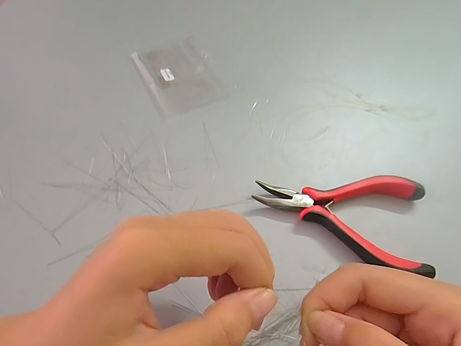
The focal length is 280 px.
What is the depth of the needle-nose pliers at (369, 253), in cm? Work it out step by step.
Edge pixels: (256, 181), (434, 276)
Physical size parallel to the image plane ~ 14.5 cm
Size in pixels = sqrt((434 - 256)**2 + (276 - 181)**2) = 202 px
Depth = focal length * physical size / size in pixels = 280 * 14.5 / 202 = 20.1 cm
